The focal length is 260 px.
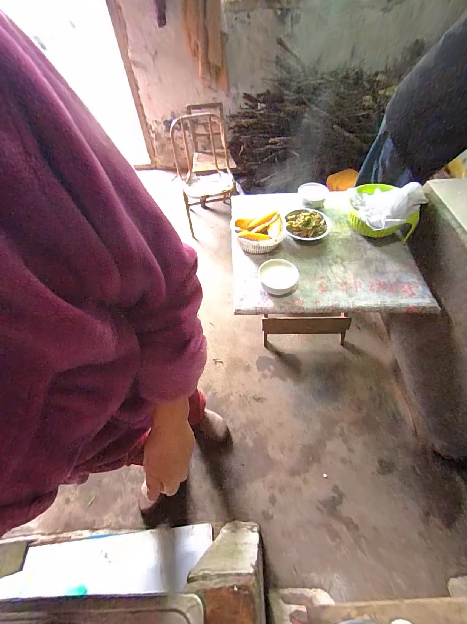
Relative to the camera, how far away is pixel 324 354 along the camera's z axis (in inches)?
51.71

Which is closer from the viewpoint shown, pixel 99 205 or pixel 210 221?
pixel 99 205

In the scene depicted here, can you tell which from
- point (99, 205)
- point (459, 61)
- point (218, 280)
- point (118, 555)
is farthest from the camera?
point (218, 280)

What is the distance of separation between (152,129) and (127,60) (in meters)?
0.404

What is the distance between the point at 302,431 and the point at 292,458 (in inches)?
4.67

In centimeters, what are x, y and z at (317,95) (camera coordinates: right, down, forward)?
(50.3, -129.6, 158.0)

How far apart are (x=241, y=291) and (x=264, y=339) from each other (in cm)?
51.0

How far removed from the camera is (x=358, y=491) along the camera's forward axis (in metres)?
1.020

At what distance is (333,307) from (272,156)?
1.374 m

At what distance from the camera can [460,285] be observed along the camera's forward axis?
2.700 feet

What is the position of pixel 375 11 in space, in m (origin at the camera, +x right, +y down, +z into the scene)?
(0.822, -1.733, 1.526)

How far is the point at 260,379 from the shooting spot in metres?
1.268

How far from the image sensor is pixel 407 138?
1.159 m

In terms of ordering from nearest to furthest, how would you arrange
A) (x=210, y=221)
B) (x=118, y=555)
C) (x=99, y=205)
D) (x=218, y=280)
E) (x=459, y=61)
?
(x=99, y=205), (x=118, y=555), (x=459, y=61), (x=218, y=280), (x=210, y=221)

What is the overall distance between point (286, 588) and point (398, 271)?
115.3cm

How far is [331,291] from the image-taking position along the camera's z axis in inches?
35.10

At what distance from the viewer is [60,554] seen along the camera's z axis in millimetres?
834

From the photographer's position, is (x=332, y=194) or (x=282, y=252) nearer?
(x=282, y=252)

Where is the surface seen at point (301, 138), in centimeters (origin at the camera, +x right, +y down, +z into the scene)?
(42.9, -109.3, 165.8)

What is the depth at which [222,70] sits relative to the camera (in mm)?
1789

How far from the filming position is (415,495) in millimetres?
1029

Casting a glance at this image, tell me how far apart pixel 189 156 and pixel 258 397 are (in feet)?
6.694

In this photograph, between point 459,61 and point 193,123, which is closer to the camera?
point 459,61
